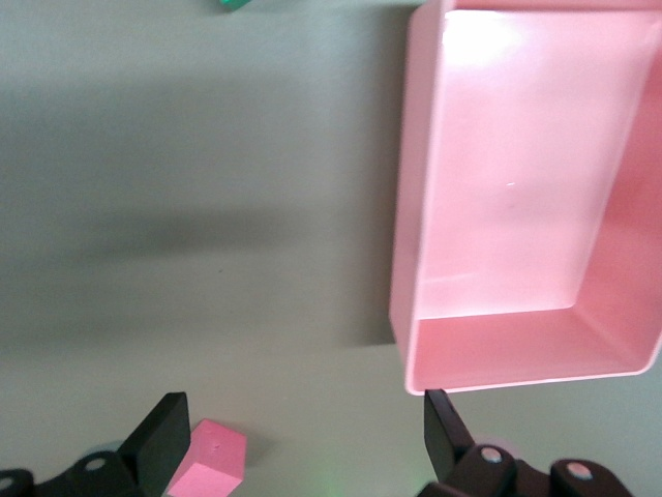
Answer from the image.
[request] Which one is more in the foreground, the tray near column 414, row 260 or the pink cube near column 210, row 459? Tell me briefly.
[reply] Closer: the tray
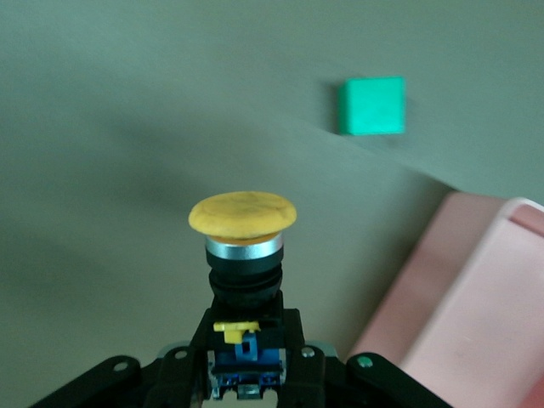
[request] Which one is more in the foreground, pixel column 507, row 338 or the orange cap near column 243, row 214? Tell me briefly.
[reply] Closer: the orange cap near column 243, row 214
